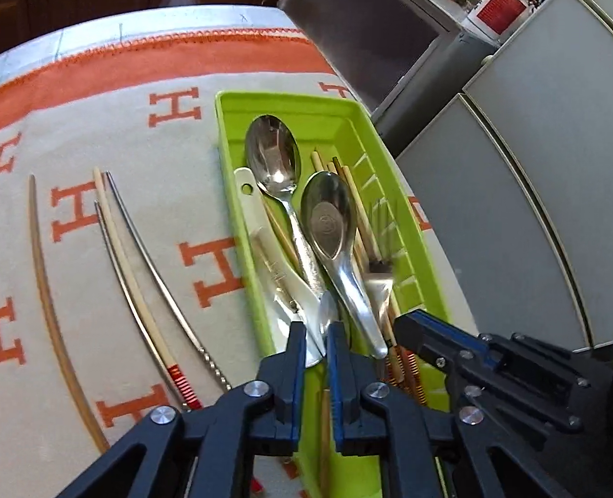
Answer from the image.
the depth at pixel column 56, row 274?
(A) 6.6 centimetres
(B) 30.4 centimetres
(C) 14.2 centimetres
(C)
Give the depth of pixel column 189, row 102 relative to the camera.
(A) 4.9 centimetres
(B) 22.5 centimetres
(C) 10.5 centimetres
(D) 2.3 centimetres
(B)
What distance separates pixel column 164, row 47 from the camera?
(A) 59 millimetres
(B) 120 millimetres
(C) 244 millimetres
(C)
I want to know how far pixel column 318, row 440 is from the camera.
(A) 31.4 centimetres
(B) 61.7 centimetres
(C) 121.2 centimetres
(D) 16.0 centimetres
(D)
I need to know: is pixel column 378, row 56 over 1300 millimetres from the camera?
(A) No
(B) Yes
(A)
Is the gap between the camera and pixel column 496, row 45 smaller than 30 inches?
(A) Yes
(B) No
(A)
